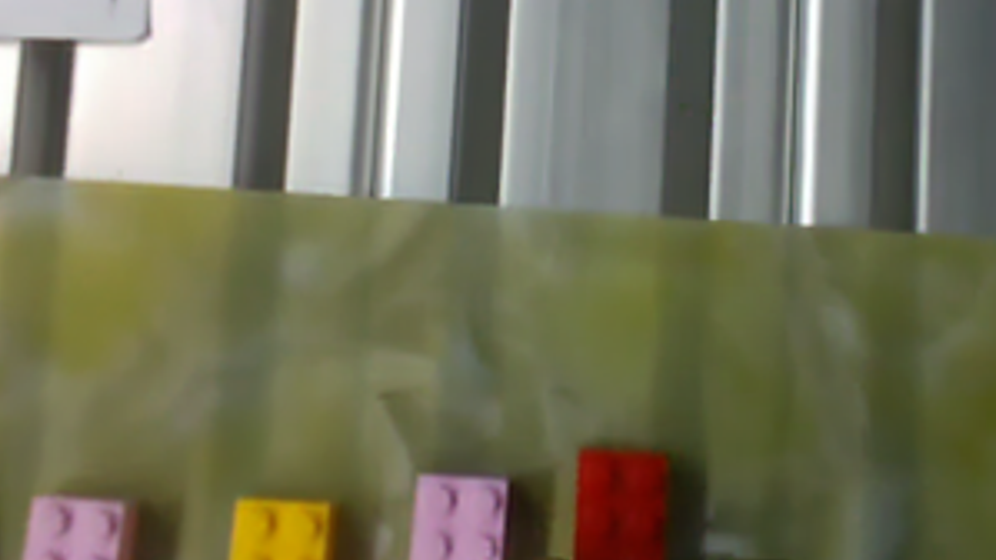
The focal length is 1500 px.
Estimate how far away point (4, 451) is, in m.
0.270
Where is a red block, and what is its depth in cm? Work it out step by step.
Position in the image: (621, 538)
Edge pixels: (574, 545), (664, 545)
Apparent size = 664 - 574 = 90 px
Real size ≈ 1.6 cm
Distance from the camera = focal length * real size / apparent size = 1500 * 1.6 / 90 = 26.7 cm
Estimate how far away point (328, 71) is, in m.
0.282
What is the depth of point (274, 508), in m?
0.262
